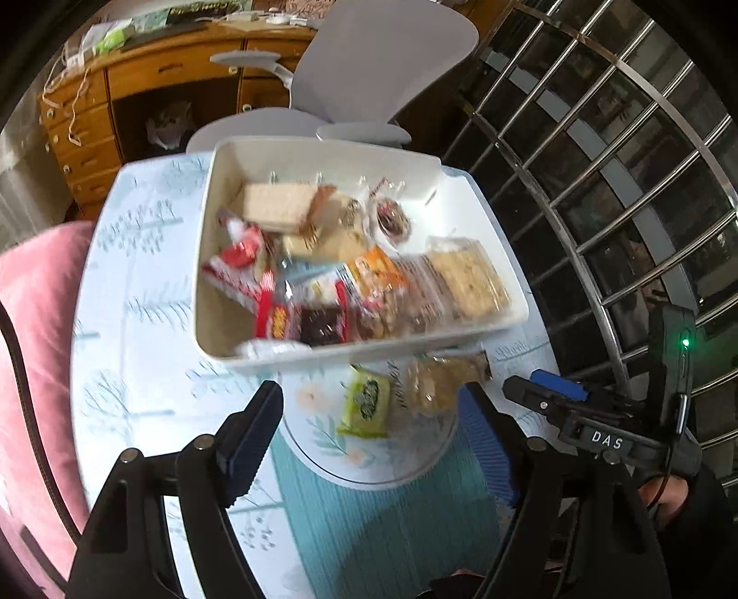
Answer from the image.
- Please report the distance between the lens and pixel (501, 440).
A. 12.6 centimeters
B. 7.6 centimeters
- B.
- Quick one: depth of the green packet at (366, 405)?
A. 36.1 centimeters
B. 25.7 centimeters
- B.
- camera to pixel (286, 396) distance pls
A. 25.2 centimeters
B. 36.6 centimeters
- A.
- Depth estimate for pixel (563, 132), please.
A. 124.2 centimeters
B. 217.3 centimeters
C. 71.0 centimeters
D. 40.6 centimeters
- D.
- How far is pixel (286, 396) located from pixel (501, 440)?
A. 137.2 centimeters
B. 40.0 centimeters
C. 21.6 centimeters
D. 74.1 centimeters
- C.
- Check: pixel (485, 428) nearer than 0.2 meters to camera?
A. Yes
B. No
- A.
